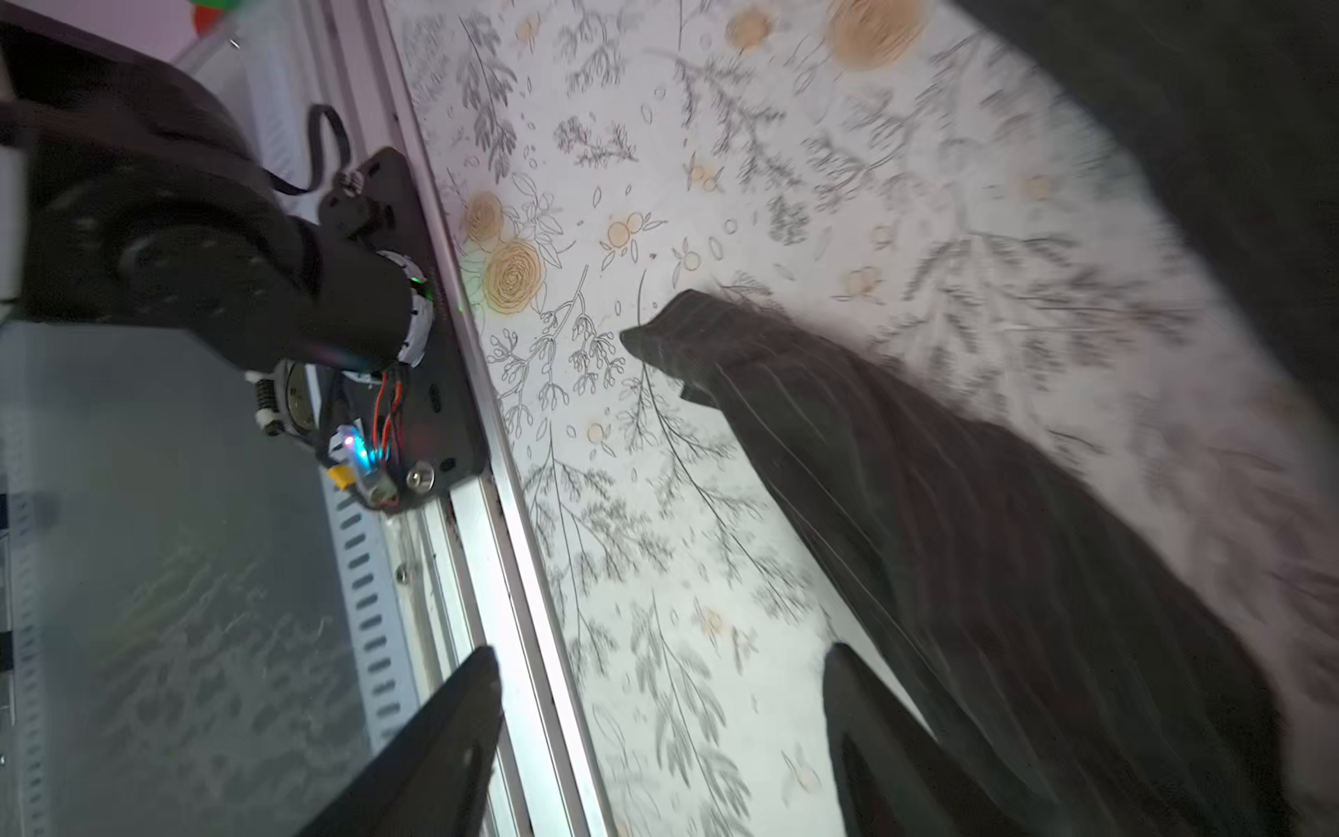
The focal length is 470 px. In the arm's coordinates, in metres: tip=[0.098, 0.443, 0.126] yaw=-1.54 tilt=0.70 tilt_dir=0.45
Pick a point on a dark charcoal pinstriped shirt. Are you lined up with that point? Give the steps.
Dark charcoal pinstriped shirt: pixel (1095, 699)
Spot straight below the gripper: (741, 578)
Error right in the picture ~ 0.111 m
Error up in the picture ~ -0.026 m
Picture right, in the arm's axes = (cos(yaw), sin(yaw)) = (cos(-1.54), sin(-1.54)) = (0.031, -1.000)
Picture up, in the arm's axes = (-sin(yaw), cos(yaw)) = (1.000, 0.031)
Move = error right * picture right + error up * picture up = 0.111 * (0.031, -1.000) + (-0.026) * (1.000, 0.031) = (-0.023, -0.112) m
New position = tip + move = (0.098, 0.443) + (-0.023, -0.112) = (0.075, 0.331) m
Length of the move = sqrt((-0.023)**2 + (-0.112)**2) = 0.114 m
Lined up (within 0.02 m)? 0.114 >= 0.02, so no
